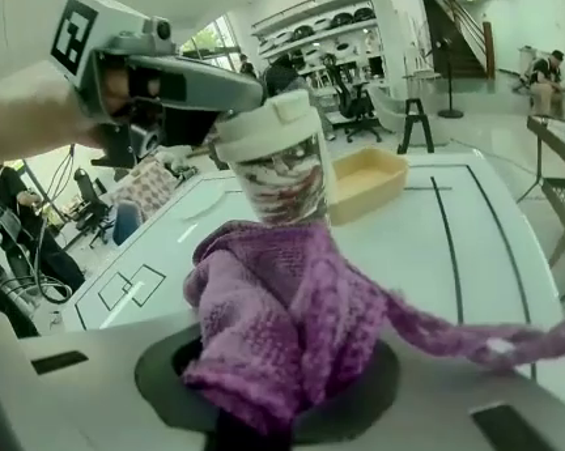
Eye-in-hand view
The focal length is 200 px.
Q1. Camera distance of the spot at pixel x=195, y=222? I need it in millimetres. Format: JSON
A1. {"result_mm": 444}

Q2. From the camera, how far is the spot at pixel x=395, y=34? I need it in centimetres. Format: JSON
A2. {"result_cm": 185.0}

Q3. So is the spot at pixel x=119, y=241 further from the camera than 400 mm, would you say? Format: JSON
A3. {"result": true}

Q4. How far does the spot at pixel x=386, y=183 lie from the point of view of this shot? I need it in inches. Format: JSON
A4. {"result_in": 10.9}

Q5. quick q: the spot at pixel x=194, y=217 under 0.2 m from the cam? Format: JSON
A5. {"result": false}

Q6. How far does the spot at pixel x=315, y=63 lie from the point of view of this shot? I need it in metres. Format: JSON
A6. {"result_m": 2.404}

